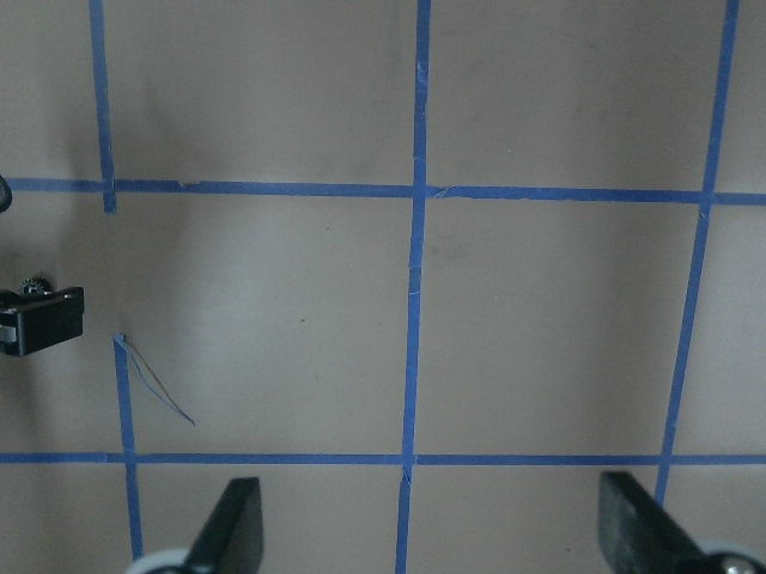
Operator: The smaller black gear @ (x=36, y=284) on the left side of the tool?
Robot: Yes
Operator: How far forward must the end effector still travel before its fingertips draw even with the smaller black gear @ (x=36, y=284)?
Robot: 29.2 cm
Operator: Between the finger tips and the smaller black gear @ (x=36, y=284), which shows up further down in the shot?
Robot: The finger tips
